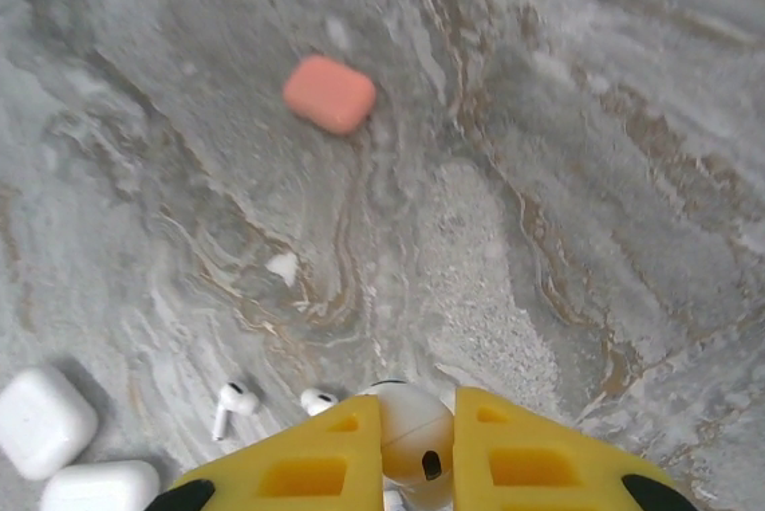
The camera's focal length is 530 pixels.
[INFO] the white earbud observed depth: 3.4 inches
[INFO] width across the coral case: 2.4 inches
[INFO] depth at the coral case: 13.4 inches
